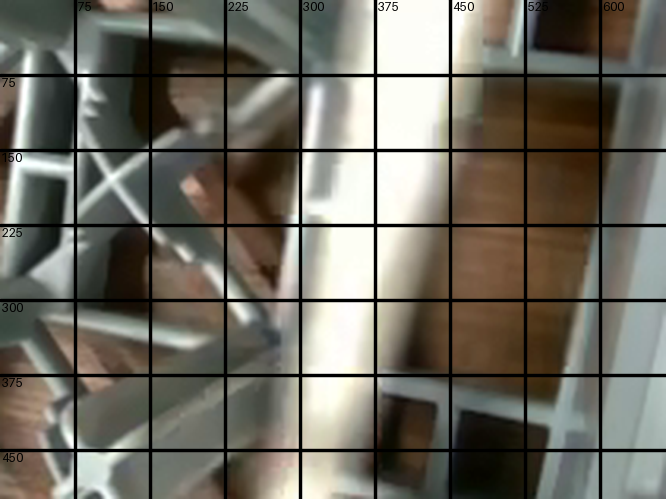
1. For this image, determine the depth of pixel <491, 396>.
About 6.7 inches
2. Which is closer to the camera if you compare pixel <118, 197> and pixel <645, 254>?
Pixel <645, 254>
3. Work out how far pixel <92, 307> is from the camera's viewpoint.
About 7.3 inches
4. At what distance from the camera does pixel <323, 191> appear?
About 6.8 inches
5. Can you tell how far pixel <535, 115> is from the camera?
About 6.9 inches
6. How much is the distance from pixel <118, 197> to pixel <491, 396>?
About 2.8 inches
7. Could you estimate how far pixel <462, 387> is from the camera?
About 6.6 inches
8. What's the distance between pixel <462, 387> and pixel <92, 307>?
About 2.7 inches
